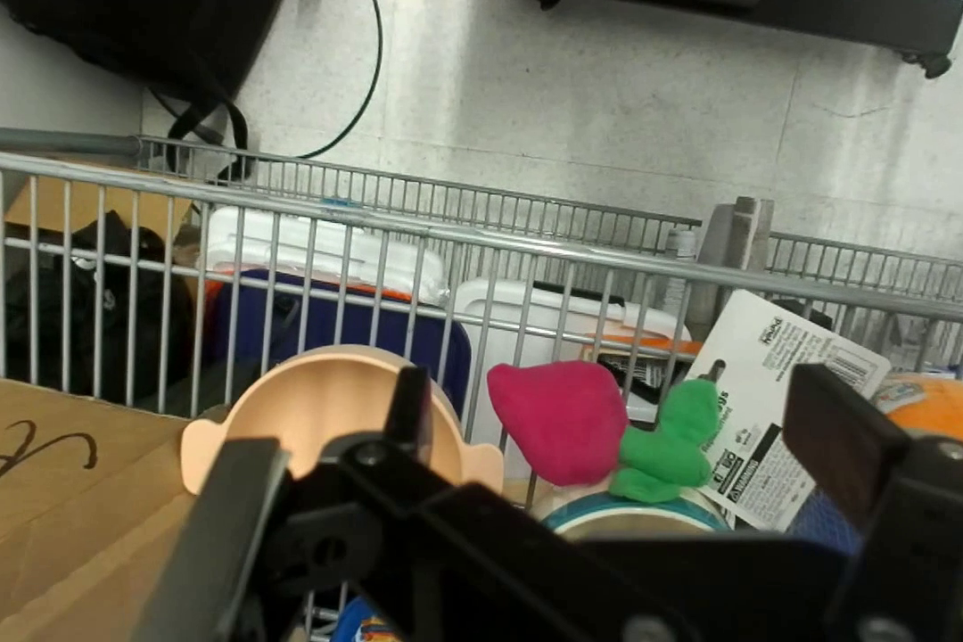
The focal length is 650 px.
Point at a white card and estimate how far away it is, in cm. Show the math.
Position in the image: (763, 428)
Endpoints: (715, 501), (815, 323)
Size in the image = sqrt((815 - 715)**2 + (501 - 323)**2) = 204 px
Actual size ~ 10.0 cm
Distance from the camera = focal length * actual size / size in the image = 650 * 10.0 / 204 = 31.9 cm
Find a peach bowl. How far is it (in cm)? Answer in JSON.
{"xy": [308, 402], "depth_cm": 34.8}
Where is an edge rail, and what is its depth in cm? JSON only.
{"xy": [496, 238], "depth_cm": 34.1}
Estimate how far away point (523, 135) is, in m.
1.01
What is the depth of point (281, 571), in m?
0.10
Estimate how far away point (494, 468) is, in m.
0.32
